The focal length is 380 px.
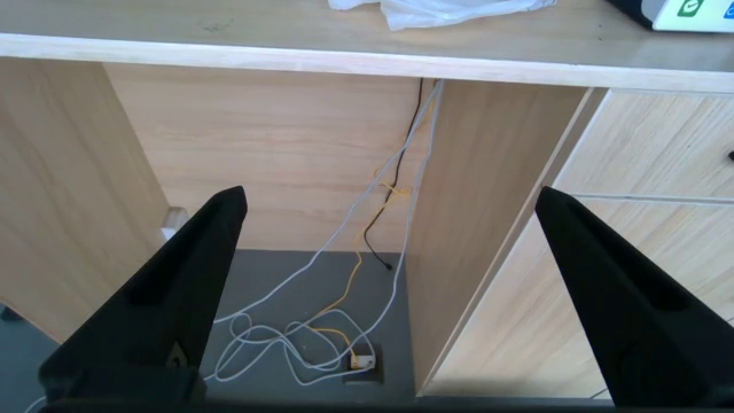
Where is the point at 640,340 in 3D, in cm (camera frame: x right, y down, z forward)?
(5.5, 2.6, 7.8)

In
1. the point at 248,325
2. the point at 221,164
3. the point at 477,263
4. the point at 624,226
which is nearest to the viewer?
the point at 624,226

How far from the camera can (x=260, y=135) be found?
96.5cm

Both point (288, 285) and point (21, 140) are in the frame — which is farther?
point (288, 285)

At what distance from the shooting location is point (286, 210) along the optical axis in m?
1.164

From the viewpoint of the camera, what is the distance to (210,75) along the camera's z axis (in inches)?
33.46

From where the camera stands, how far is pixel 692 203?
41.7 cm

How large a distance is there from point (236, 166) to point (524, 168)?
2.628 ft

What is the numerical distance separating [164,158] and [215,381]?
2.060 ft

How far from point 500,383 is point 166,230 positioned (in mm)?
977

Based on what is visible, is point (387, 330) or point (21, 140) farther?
point (387, 330)

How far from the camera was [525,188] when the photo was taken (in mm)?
448

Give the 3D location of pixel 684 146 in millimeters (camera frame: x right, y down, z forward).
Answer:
(295, -62, 357)

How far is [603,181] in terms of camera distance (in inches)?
15.42

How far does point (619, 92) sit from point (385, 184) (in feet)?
2.569

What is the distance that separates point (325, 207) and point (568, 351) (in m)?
0.718

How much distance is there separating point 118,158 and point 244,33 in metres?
0.771

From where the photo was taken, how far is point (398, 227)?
121.6 cm

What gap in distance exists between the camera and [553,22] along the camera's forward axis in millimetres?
356

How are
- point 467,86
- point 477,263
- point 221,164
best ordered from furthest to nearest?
point 221,164 > point 467,86 > point 477,263

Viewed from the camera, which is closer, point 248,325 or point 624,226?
point 624,226

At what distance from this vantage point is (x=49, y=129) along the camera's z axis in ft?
2.300

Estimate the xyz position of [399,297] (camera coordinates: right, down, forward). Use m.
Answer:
(0.100, 0.270, 1.218)
